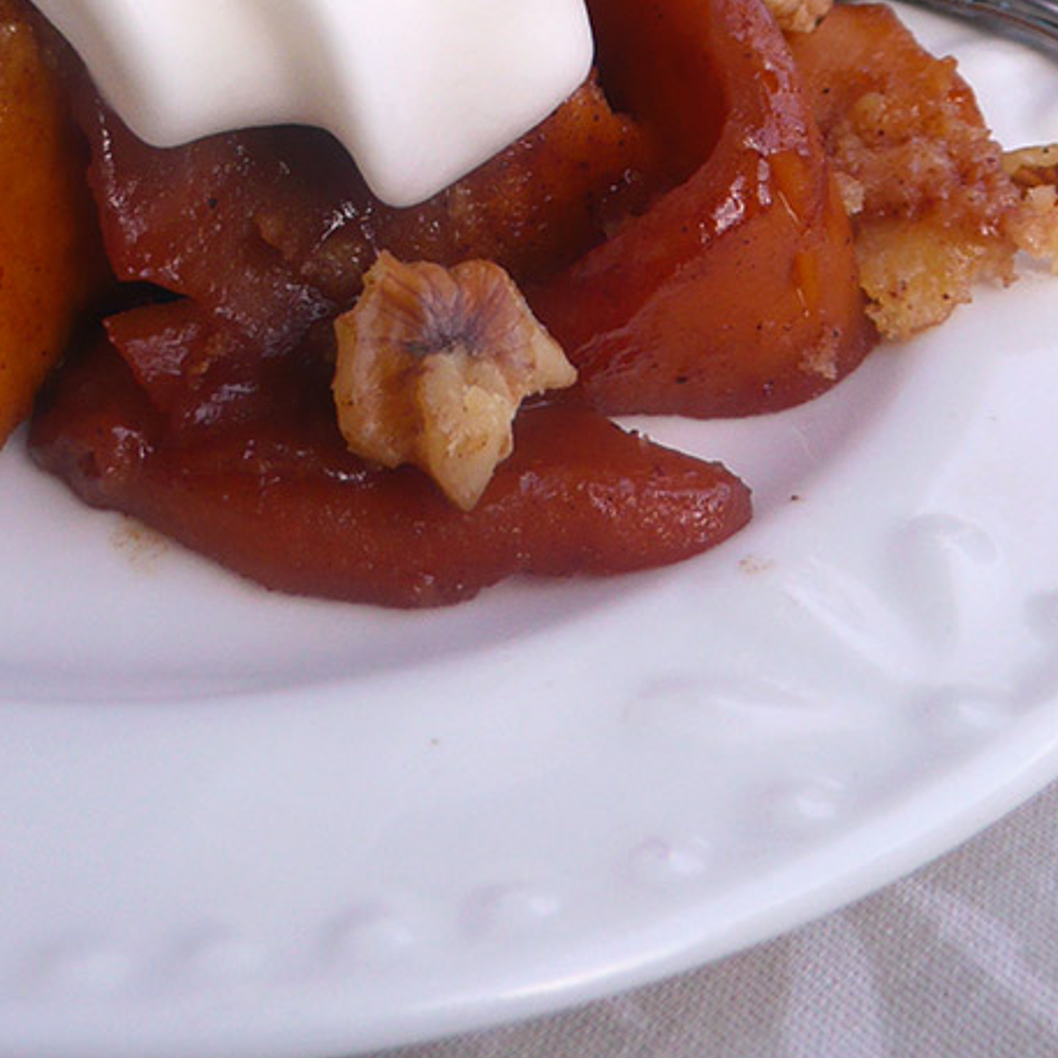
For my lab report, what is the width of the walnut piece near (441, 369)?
18 millimeters
